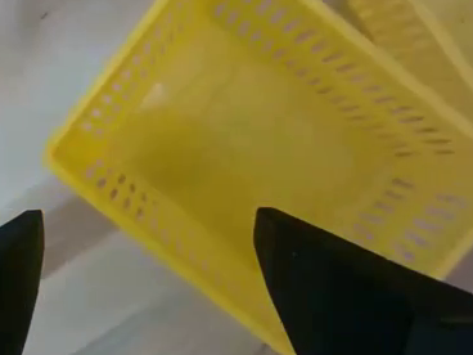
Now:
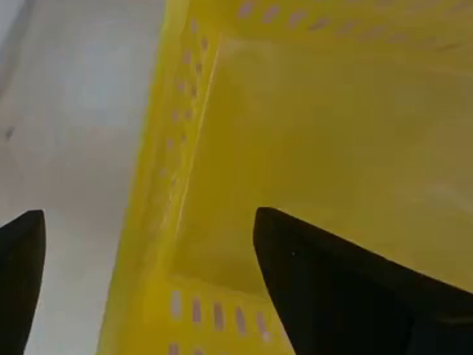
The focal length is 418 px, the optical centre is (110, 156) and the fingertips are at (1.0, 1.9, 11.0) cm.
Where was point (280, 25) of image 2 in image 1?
[232, 28]
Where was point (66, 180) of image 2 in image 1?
[64, 63]
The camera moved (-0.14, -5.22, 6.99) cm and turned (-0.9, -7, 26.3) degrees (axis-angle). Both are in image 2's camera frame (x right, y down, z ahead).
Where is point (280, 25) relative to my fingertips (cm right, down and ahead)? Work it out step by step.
In image 1: (232, 28)
Lens distortion: small
Corrected for the turn = (232, 28) rotated by (0.9, 7, -26.3) degrees = (214, -38)
Parallax in x = 214 − 280 = -66 px
Pixels from centre = 214 − 110 = 104 px
Depth = (focal length × move right − pixels from centre × move ahead) / parallax = (418 × (-0.14) − 104 × 6.99) / (-66) = (-58.52 − 726.96) / (-66) = -785.48 / (-66) = 11.9 cm
Right of the camera = (x − centre x) × depth / focal length = (280 − 110) × 11.9 / 418 = 4.8 cm
Down from the camera = (y − centre y) × depth / focal length = (25 − 156) × 11.9 / 418 = -3.7 cm
Offset = (right, down, depth) − fingertips = (4.8, -3.7, 11.9) − (1.0, 1.9, 11.0) = (3.8, -5.6, 0.9) cm
Between the fingers? no
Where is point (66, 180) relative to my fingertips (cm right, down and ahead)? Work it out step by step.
In image 1: (64, 63)
Lens distortion: small
Corrected for the turn = (64, 63) rotated by (0.9, 7, -26.3) degrees = (76, 76)
Parallax in y = 76 − 180 = -104 px
Pixels from centre = 76 − 156 = -80 px
Depth = (focal length × move down − pixels from centre × move ahead) / parallax = (418 × (-5.22) − (-80) × 6.99) / (-104) = (-2181.96 − (-559.2)) / (-104) = -1622.76 / (-104) = 15.6 cm
Right of the camera = (x − centre x) × depth / focal length = (66 − 110) × 15.6 / 418 = -1.6 cm
Down from the camera = (y − centre y) × depth / focal length = (180 − 156) × 15.6 / 418 = 0.9 cm
Offset = (right, down, depth) − fingertips = (-1.6, 0.9, 15.6) − (1.0, 1.9, 11.0) = (-2.6, -1.0, 4.6) cm
Between the fingers? no
